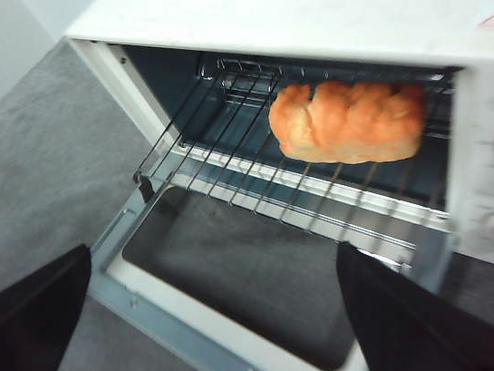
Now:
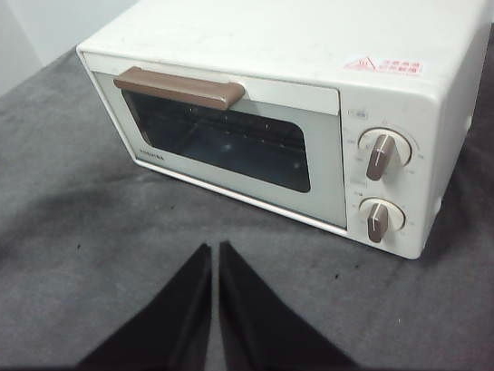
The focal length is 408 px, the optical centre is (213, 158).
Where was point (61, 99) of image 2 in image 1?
[72, 86]
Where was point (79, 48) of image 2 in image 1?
[68, 35]
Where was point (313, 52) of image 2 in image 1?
[413, 4]
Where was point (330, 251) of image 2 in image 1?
[433, 266]
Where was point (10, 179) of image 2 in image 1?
[28, 190]
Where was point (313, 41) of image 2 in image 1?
out of view
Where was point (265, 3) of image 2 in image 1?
out of view
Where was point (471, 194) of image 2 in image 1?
out of view
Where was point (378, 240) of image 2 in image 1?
out of view
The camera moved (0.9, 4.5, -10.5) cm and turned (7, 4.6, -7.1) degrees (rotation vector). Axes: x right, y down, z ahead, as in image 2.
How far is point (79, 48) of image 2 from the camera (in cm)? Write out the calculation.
In image 1: (68, 35)
Lens distortion: small
Corrected for the turn = (68, 35) rotated by (-7, -4.6, 7.1) degrees = (49, 66)
Shift in x = 49 - 79 = -30 px
Pixels from centre = 49 - 213 = -164 px
Depth = (focal length * move right - pixels from centre * move ahead) / shift = (408 * 0.9 - (-164) * (-10.5)) / (-30) = (367.2 - 1722) / (-30) = -1354.8 / (-30) = 45.2 cm
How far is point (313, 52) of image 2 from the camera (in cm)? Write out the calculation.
In image 1: (413, 4)
Lens distortion: small
Corrected for the turn = (413, 4) rotated by (-7, -4.6, 7.1) degrees = (381, 85)
Shift in x = 381 - 313 = 68 px
Pixels from centre = 381 - 213 = 168 px
Depth = (focal length * move right - pixels from centre * move ahead) / shift = (408 * 0.9 - 168 * (-10.5)) / 68 = (367.2 - (-1764)) / 68 = 2131.2 / 68 = 31.3 cm
